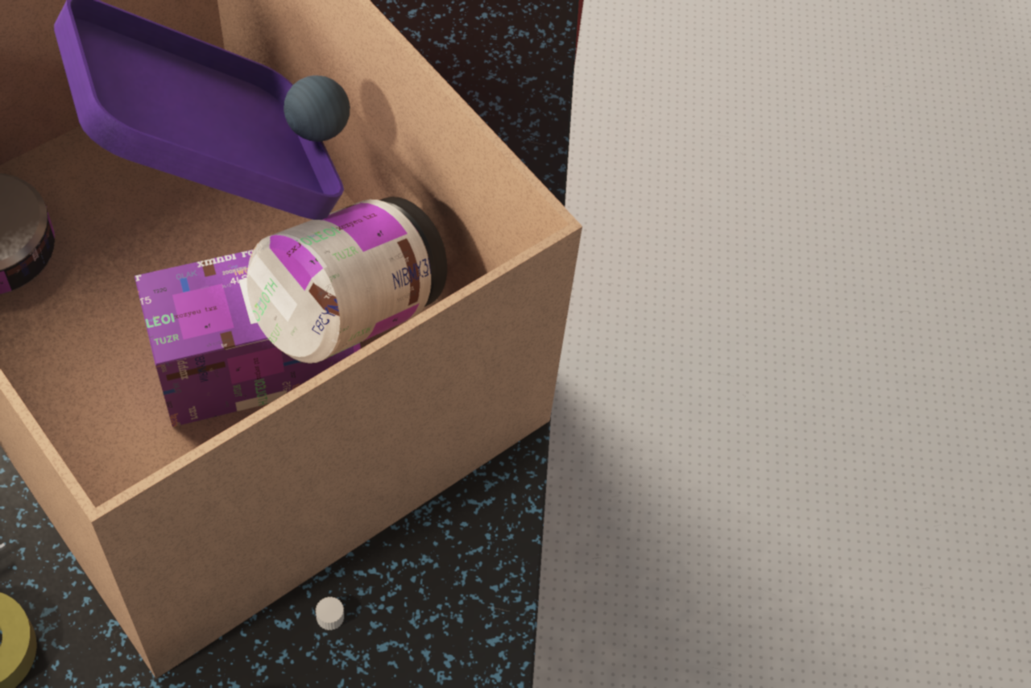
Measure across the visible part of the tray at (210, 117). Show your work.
Actual size ≈ 16.6 cm
Edges: (63, 60), (334, 166)
Size in pixels = √((334 − 63)² + (166 − 60)²) = 291 px
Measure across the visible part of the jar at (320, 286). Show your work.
Actual size ≈ 12.0 cm
Edges: (255, 317), (437, 232)
Size in pixels = √((437 − 255)² + (317 − 232)²) = 201 px
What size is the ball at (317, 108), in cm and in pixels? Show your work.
Actual size ≈ 3.9 cm
Edges: (317, 76), (317, 141)
Size in pixels = 141 − 76 = 65 px
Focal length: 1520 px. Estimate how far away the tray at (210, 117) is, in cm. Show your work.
Distance = focal length × actual size ÷ size in pixels = 1520 × 16.6 ÷ 291 = 86.7 cm
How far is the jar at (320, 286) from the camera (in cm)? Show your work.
Distance = focal length × actual size ÷ size in pixels = 1520 × 12.0 ÷ 201 = 90.7 cm
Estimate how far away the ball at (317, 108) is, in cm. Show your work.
Distance = focal length × actual size ÷ size in pixels = 1520 × 3.9 ÷ 65 = 91.2 cm
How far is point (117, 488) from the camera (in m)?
0.964
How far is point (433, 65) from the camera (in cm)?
117.1
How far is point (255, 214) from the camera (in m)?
1.083
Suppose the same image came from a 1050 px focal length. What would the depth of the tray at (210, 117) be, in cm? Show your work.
Distance = focal length × actual size ÷ size in pixels = 1050 × 16.6 ÷ 291 = 59.9 cm
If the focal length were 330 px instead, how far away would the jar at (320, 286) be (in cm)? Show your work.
Distance = focal length × actual size ÷ size in pixels = 330 × 12.0 ÷ 201 = 19.7 cm
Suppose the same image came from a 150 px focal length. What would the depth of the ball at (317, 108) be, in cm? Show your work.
Distance = focal length × actual size ÷ size in pixels = 150 × 3.9 ÷ 65 = 9.0 cm
